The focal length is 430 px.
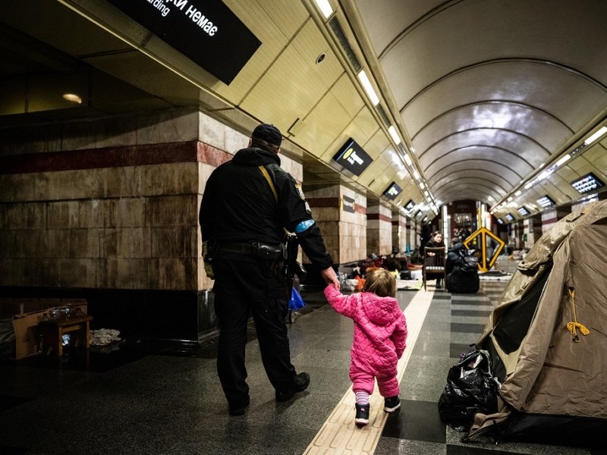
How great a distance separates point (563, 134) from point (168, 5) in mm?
11356

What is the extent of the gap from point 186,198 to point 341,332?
252cm

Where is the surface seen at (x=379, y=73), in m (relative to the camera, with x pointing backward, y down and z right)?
(-6.56, -2.38, 1.17)

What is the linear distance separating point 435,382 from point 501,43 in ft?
20.2

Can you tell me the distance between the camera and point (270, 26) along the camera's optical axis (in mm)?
4441

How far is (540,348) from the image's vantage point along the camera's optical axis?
241cm

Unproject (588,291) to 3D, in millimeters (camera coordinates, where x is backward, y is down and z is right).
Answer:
(-2480, 373, 1659)

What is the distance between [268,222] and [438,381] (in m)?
1.93

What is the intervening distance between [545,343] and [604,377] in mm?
357

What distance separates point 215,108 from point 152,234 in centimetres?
167

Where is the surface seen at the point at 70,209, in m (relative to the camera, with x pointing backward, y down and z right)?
(-5.39, -0.23, -2.94)

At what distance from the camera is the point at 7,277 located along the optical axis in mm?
5609

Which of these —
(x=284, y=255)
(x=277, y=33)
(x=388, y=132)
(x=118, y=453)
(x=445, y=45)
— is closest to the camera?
(x=118, y=453)

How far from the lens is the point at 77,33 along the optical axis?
11.0 ft

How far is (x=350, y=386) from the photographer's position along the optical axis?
3340 millimetres

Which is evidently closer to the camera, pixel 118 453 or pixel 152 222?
pixel 118 453

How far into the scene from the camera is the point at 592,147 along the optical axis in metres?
11.3

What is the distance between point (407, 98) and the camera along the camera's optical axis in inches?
343

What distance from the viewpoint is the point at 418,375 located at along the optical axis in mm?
3621

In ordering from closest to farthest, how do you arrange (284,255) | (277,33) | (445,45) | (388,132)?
(284,255) < (277,33) < (445,45) < (388,132)

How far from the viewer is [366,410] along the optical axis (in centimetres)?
263

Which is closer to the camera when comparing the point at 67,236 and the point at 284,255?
the point at 284,255

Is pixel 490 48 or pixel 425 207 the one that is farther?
pixel 425 207
